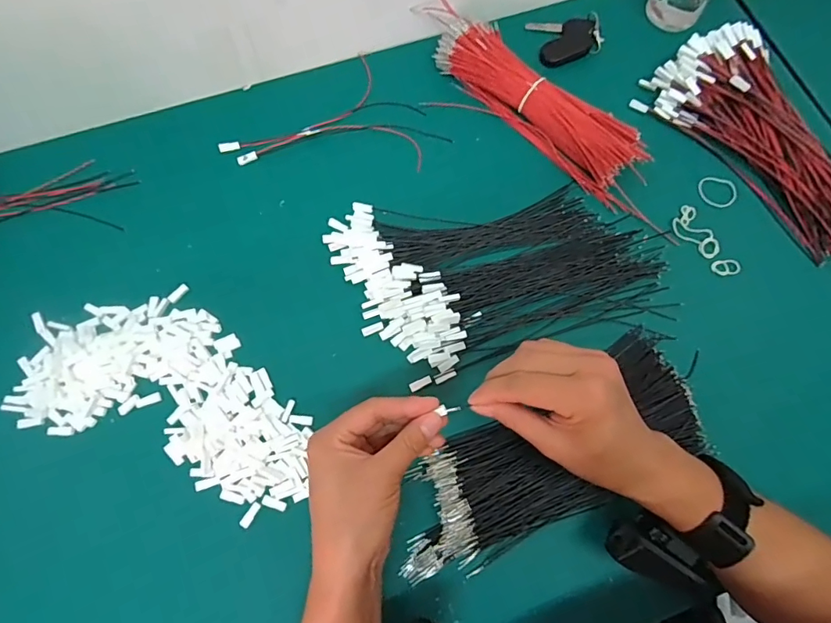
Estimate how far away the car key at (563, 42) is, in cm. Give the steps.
Opposite edges: (525, 30), (597, 22)
Physical size ≈ 8.0 cm
Apparent size = √((597 − 525)² + (30 − 22)²) = 72 px
Focal length ≈ 480 px
Depth = focal length × physical size ÷ apparent size = 480 × 8.0 ÷ 72 = 53.3 cm
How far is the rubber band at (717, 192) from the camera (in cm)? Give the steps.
Opposite edges: (697, 192), (738, 192)
Physical size ≈ 4.1 cm
Apparent size = 738 − 697 = 41 px
Depth = focal length × physical size ÷ apparent size = 480 × 4.1 ÷ 41 = 48.0 cm
